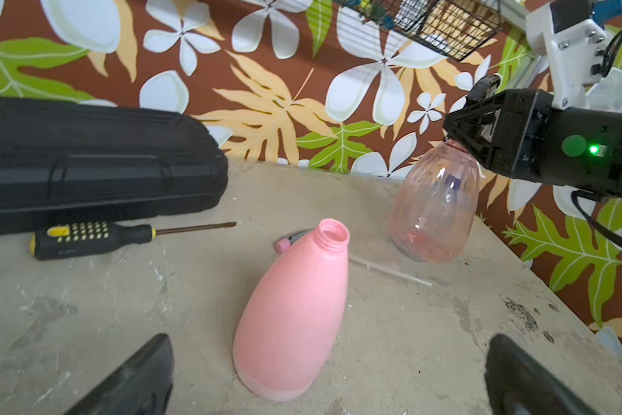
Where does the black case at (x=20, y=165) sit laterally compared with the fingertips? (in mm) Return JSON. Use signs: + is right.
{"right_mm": -260}
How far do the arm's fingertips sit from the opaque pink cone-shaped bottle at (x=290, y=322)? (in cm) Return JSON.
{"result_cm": 15.0}
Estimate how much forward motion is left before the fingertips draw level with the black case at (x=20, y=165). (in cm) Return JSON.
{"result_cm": 17.7}
